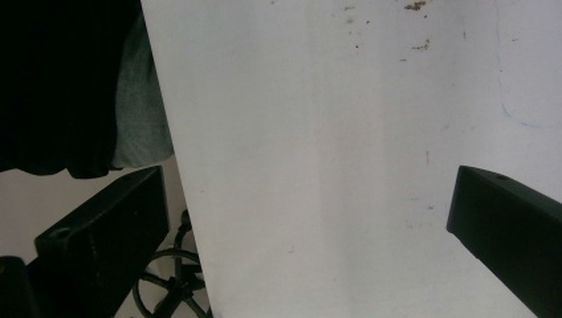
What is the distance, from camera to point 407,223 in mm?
273

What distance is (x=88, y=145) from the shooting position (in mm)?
359

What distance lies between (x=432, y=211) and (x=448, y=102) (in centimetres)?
10.0

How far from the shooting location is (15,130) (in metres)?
0.314

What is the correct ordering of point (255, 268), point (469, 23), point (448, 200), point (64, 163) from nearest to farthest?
point (469, 23) < point (448, 200) < point (255, 268) < point (64, 163)

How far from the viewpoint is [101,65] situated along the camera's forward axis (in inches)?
13.17

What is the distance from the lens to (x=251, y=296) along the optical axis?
30.7 cm

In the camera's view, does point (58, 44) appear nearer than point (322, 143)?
No

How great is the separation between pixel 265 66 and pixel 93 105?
0.227 m

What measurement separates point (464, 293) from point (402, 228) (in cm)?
9.1

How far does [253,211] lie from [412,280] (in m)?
0.171

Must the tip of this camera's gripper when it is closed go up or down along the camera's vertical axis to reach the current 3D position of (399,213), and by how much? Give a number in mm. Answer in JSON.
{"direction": "down", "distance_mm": 46}

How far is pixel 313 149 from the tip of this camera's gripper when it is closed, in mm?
160

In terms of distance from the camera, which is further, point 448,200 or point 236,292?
point 236,292

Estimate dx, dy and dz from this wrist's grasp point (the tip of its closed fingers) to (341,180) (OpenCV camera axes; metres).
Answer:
(0.049, 0.014, 0.160)

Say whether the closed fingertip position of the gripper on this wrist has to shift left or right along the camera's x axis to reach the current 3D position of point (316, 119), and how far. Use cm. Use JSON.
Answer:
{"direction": "right", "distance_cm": 2.4}

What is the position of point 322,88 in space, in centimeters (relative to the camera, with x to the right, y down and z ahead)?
(3.8, -6.3, 25.9)

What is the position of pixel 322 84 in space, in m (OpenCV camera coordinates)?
(0.038, -0.067, 0.258)

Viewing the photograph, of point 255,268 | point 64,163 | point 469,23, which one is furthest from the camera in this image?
point 64,163

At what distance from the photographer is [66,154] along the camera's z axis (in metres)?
0.354

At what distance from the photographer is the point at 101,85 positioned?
341mm

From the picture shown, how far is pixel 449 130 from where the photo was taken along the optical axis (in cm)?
25.3

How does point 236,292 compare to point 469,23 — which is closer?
point 469,23

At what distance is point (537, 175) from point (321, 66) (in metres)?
0.212

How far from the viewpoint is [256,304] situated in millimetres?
308

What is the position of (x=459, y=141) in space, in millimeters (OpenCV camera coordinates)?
(158, -16, 253)

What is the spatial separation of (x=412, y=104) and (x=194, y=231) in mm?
246
